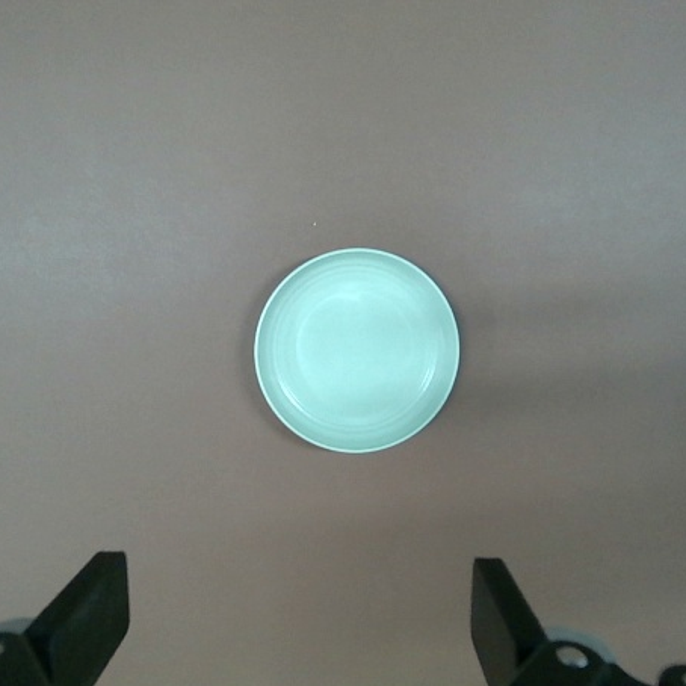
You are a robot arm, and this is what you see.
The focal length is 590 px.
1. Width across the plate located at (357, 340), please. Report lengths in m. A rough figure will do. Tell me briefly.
Measured across, the plate located at (357, 340) comes to 0.18 meters.
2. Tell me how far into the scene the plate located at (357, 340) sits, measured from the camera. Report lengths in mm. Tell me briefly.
In camera coordinates, the plate located at (357, 340) has a depth of 533 millimeters.
